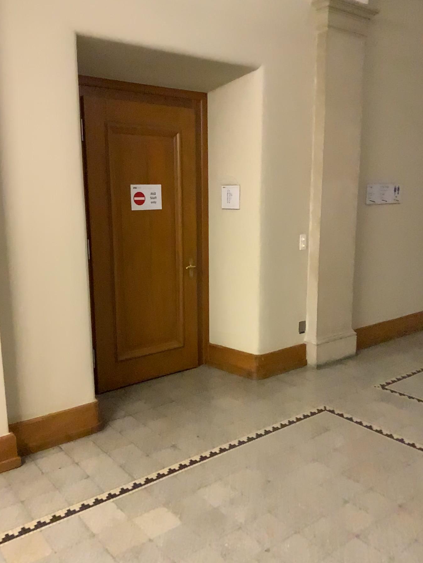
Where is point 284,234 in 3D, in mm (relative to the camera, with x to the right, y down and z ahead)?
(664, -429, 4547)

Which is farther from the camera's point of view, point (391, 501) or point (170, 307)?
point (170, 307)

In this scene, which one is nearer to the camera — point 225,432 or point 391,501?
point 391,501

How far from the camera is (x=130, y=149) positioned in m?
4.07

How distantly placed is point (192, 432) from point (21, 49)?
268cm

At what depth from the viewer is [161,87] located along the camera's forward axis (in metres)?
4.16

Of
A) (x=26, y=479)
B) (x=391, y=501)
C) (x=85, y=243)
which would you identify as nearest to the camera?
(x=391, y=501)

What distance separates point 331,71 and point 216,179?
1397mm

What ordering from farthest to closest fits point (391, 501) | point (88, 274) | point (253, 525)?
point (88, 274)
point (391, 501)
point (253, 525)

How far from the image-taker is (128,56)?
137 inches

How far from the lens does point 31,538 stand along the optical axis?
243 centimetres

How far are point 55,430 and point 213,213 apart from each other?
2.33m

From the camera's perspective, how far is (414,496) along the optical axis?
108 inches

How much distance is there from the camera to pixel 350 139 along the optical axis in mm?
4736

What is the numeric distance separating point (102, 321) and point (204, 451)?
1421 millimetres

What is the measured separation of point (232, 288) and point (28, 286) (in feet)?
6.48

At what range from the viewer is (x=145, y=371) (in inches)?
176

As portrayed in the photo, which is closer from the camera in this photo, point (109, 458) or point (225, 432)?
point (109, 458)

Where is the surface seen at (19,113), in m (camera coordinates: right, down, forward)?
(-1.13, -0.99, 2.96)

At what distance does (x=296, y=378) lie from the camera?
4.56 m

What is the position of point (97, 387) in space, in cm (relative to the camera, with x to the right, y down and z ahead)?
(-94, 88, 416)

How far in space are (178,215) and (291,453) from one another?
227 centimetres

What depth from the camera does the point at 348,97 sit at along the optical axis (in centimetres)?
463
